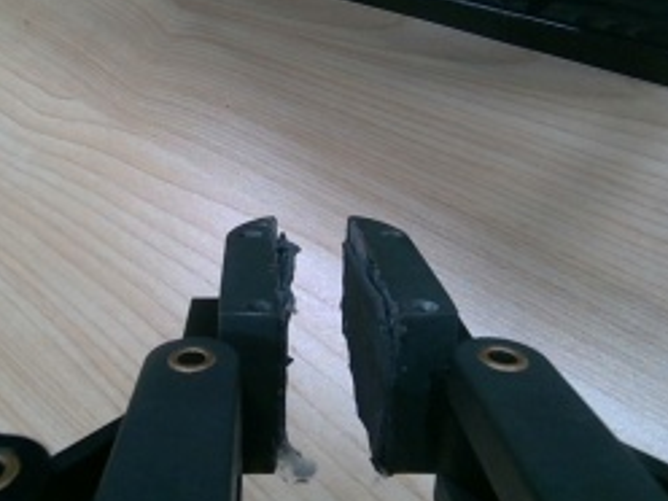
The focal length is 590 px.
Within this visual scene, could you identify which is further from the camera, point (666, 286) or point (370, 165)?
point (370, 165)

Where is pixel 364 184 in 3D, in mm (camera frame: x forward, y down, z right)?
(196, -22, 10)

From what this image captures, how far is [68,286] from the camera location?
0.651 ft

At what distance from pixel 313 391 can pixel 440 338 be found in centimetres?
9.7

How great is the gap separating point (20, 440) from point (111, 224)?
0.523ft

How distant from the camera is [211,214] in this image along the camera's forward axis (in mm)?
201

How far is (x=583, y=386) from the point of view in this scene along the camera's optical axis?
0.519ft

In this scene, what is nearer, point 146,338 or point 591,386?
point 591,386

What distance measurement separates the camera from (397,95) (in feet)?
0.69

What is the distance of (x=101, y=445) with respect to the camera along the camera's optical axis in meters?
0.07

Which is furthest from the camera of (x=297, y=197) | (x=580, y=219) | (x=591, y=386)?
(x=297, y=197)

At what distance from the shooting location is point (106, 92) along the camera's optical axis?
0.24 meters

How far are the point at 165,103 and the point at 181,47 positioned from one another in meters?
0.03

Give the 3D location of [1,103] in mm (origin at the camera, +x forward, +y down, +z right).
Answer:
(249, -67, -152)

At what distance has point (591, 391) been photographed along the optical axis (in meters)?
0.16

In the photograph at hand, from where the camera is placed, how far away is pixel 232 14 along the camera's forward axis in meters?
0.24

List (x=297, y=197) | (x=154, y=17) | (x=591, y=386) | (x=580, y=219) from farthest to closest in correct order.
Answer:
1. (x=154, y=17)
2. (x=297, y=197)
3. (x=580, y=219)
4. (x=591, y=386)

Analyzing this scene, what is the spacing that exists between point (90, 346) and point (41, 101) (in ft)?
0.41

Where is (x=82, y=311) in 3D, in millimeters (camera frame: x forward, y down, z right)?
(193, 21, -87)

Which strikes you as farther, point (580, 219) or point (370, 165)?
point (370, 165)

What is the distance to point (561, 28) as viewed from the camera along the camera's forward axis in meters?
0.20

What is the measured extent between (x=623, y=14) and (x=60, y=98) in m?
0.22

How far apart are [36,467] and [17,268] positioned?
0.577 feet
